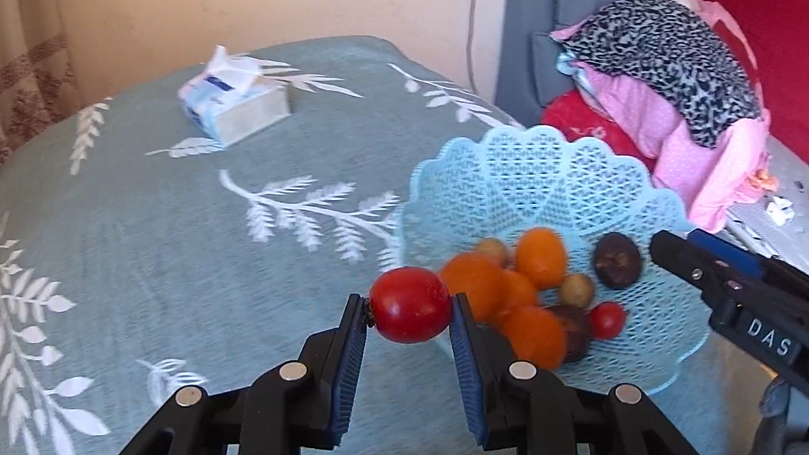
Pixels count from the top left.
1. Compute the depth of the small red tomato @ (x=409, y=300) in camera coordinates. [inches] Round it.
4 in.
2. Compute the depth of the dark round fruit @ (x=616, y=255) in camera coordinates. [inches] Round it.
8 in.
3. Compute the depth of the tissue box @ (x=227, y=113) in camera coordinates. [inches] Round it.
13 in.
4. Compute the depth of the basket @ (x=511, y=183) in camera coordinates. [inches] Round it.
11 in.
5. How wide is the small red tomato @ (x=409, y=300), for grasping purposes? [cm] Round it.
3 cm.
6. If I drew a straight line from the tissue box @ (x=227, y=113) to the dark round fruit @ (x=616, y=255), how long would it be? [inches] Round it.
15 in.
